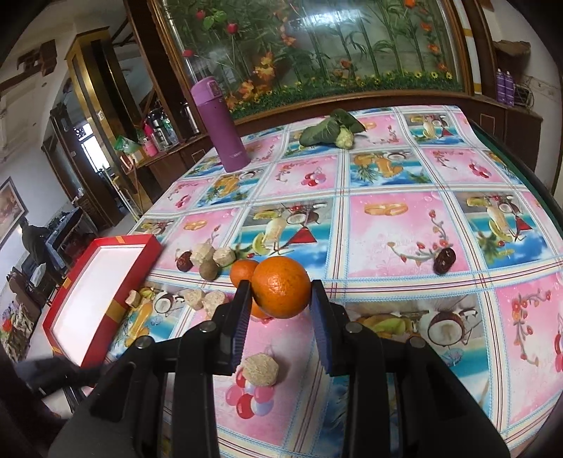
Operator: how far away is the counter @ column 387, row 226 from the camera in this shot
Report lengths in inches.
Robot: Roughly 8.5 in from the viewpoint.
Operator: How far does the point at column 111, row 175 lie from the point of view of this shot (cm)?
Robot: Approximately 185.1 cm.
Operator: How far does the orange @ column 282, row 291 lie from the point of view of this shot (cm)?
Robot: About 10.8 cm.
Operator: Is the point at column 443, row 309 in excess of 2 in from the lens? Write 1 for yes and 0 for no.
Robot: 1
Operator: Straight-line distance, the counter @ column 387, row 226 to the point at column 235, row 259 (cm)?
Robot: Approximately 17.9 cm.
